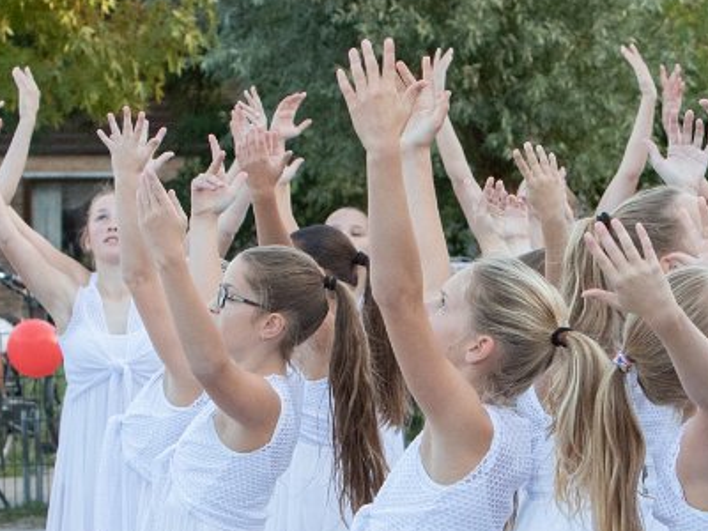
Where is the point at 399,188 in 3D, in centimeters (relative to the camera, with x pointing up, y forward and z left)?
(15, 833, -9)

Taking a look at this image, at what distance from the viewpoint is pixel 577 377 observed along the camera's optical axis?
8606 millimetres

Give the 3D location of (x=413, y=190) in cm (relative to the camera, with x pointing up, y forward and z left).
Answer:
(20, 1126, -16)

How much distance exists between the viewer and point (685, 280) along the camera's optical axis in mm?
8509

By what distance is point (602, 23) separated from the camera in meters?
39.6

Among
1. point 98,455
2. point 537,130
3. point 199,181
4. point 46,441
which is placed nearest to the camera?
point 199,181

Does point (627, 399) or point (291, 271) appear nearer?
point (627, 399)

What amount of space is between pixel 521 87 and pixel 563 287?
1145 inches

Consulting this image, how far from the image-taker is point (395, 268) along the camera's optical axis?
27.4 feet

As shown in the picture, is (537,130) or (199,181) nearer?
(199,181)

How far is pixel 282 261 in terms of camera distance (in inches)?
409

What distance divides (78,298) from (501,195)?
2698 millimetres

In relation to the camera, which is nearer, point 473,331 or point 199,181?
point 473,331

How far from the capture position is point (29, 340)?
23.3 m

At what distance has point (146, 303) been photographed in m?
10.7

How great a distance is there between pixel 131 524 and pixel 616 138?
85.1ft

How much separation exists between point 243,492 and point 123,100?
102 ft

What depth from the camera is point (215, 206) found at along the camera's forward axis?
12.9 m

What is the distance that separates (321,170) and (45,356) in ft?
57.8

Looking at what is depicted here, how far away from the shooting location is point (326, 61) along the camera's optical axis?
133ft

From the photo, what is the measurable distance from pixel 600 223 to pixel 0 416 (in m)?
23.5

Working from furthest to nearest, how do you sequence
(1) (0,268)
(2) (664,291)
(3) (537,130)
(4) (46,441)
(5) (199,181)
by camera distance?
1. (1) (0,268)
2. (3) (537,130)
3. (4) (46,441)
4. (5) (199,181)
5. (2) (664,291)

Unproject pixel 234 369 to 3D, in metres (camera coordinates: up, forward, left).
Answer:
(-0.24, 9.81, 0.27)
